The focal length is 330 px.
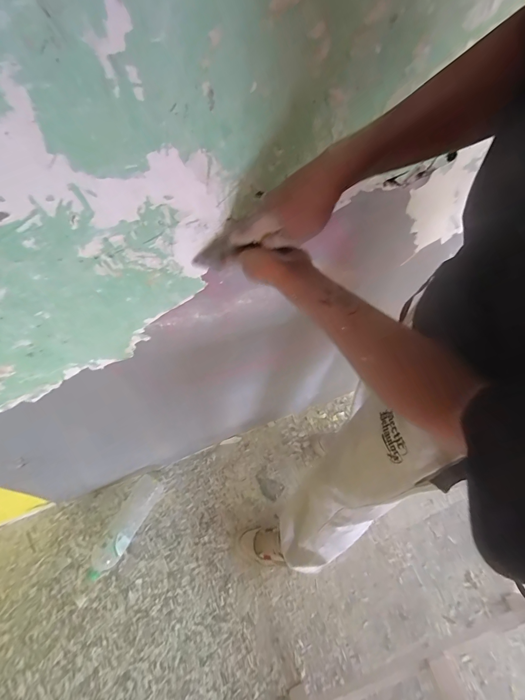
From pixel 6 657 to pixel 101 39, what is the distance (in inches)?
57.11

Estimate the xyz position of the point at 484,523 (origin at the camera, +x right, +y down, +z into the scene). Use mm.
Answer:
(156, 122, 236)

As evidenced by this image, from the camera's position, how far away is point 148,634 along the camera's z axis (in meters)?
0.999

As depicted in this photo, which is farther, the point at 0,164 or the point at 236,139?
the point at 236,139

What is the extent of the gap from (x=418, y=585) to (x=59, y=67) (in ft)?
4.691

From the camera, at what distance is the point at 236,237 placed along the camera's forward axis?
1.432 ft

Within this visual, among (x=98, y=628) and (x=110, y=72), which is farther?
(x=98, y=628)

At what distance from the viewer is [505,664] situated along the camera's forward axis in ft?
3.185

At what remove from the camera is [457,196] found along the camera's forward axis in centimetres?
59.6

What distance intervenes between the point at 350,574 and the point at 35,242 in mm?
1222

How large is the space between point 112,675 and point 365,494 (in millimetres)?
979

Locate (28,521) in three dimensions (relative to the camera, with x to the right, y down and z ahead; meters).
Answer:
(-0.791, 0.579, 1.130)

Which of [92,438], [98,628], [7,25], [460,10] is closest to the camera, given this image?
[7,25]

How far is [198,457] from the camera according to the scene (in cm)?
123.4

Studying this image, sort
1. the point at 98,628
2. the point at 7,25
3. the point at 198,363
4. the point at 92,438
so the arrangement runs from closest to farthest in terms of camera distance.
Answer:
the point at 7,25, the point at 198,363, the point at 92,438, the point at 98,628

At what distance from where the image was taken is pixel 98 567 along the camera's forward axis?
1.057 metres

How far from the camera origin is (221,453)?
1244 mm

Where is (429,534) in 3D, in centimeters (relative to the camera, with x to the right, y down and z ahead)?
(56.5, 62.3, 113.1)

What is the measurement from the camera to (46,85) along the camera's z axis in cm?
28.1

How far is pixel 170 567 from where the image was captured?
1.072 m

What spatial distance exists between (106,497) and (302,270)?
3.737 ft

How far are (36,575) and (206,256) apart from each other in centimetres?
118.8

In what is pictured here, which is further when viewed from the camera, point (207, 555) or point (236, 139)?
point (207, 555)
